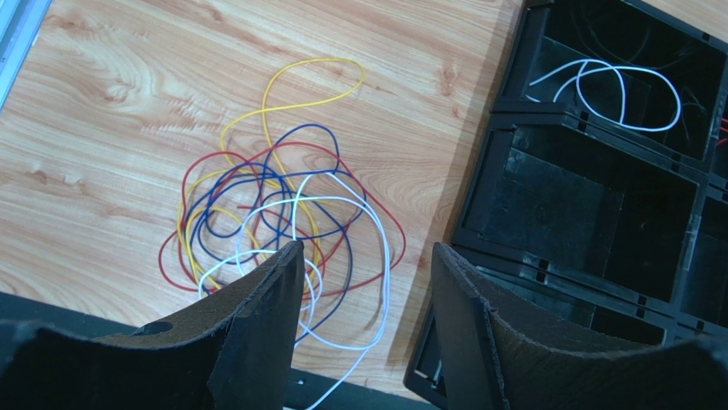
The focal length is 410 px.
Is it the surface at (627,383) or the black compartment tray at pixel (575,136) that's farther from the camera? The black compartment tray at pixel (575,136)
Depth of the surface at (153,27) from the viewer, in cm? 32.8 cm
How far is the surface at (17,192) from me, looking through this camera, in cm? 30.2 cm
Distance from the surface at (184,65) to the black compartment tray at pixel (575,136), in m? 0.320 m
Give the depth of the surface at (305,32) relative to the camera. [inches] 13.9 in
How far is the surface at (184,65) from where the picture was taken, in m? 0.331 m
